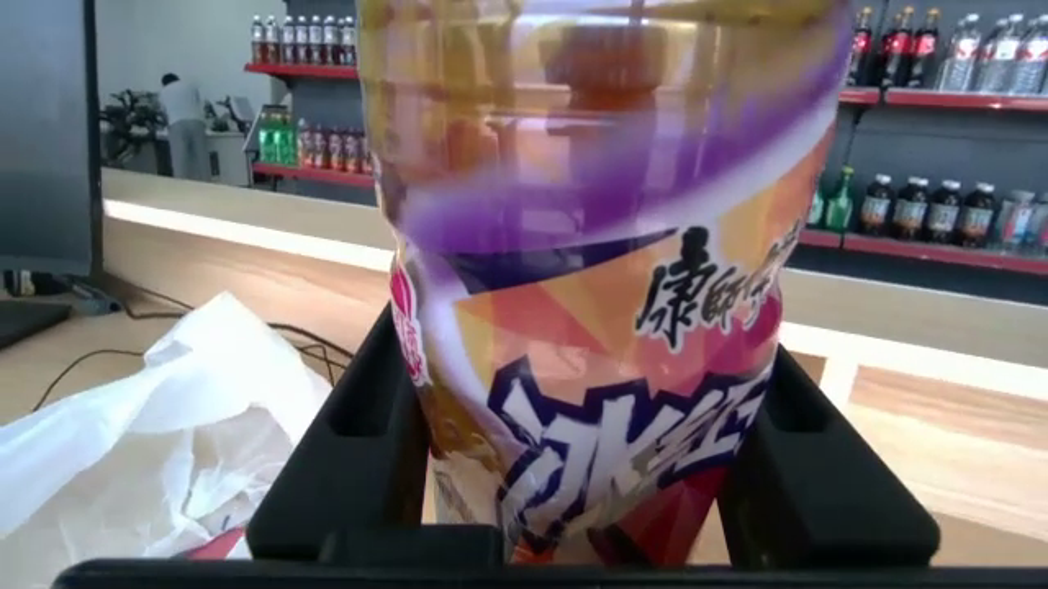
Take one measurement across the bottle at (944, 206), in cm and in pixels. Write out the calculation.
Real size: about 16.7 cm
Endpoints: (938, 243), (949, 180)
Size in the image = sqrt((949 - 938)^2 + (243 - 180)^2) = 64 px
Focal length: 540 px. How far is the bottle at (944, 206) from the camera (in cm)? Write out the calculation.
Distance from the camera = focal length * real size / size in the image = 540 * 16.7 / 64 = 140.9 cm
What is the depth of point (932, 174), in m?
1.546
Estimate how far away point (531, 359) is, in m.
0.068
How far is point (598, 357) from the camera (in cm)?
6.7
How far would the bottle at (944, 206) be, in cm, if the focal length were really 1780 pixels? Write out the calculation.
Distance from the camera = focal length * real size / size in the image = 1780 * 16.7 / 64 = 464.5 cm
